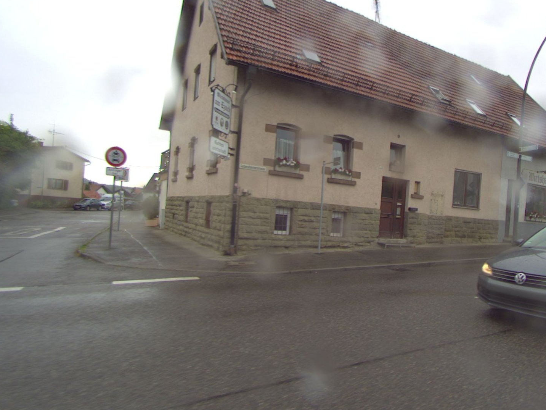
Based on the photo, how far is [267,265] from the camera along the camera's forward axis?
9841 mm

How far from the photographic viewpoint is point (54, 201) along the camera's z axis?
50845 millimetres

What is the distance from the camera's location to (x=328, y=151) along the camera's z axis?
41.0ft

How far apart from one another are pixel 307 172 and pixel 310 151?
663 millimetres

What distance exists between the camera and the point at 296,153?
1209cm

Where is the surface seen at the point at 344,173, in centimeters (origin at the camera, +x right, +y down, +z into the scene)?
(247, -106, 1272)

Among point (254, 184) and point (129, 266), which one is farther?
point (254, 184)

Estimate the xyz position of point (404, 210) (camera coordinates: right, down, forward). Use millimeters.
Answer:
(5081, 203, 14114)

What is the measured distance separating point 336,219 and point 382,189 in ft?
14.0

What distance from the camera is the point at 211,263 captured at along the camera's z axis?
952 cm

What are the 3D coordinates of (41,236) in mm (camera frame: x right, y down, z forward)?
(-8813, 1182, 15365)

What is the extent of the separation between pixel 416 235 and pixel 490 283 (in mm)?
9816

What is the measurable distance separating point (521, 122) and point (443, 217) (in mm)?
5306

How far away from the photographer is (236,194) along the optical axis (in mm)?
11225

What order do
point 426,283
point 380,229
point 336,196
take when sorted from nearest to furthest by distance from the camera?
1. point 426,283
2. point 336,196
3. point 380,229

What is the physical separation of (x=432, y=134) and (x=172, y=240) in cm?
1079

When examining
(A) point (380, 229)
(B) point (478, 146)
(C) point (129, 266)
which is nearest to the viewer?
(C) point (129, 266)

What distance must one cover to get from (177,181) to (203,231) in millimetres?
5327

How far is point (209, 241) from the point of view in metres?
12.0

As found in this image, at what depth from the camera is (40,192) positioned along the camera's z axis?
1910 inches

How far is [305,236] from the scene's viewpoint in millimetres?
12111

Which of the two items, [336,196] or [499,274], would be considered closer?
[499,274]

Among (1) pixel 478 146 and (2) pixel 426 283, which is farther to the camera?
(1) pixel 478 146
